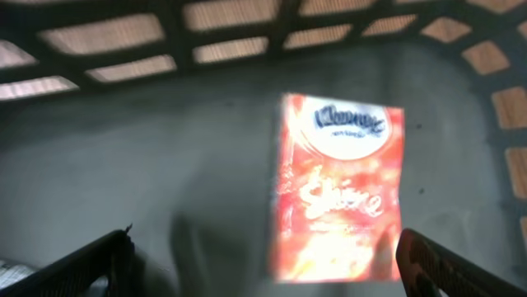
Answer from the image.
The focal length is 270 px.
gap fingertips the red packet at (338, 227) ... 0.031m
